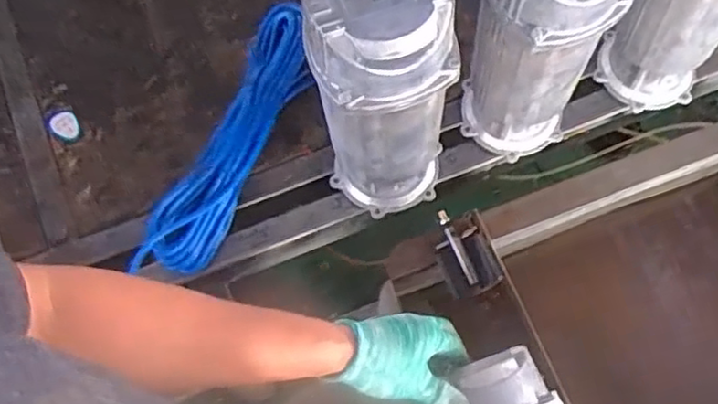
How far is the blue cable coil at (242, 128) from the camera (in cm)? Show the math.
Edge pixels: (294, 0), (138, 271)
Actual span ≈ 37.9 cm
Span in the image = √((294 - 138)² + (271 - 0)²) = 313 px
Focal length ≈ 630 px
Depth = focal length · actual span / span in the image = 630 · 37.9 / 313 = 76.3 cm
